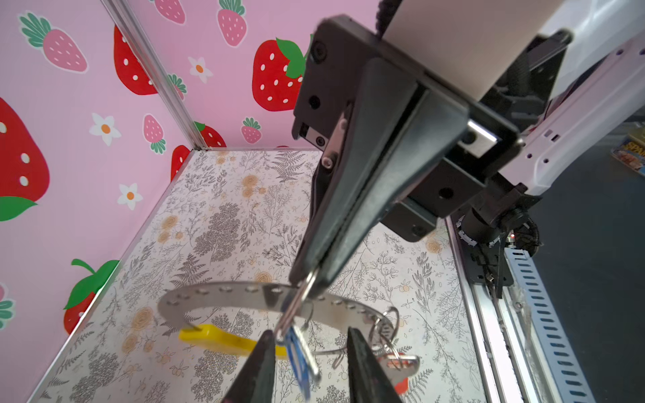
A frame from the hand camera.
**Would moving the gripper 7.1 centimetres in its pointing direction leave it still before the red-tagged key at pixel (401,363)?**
No

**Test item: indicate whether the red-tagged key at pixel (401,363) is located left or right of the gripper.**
Right

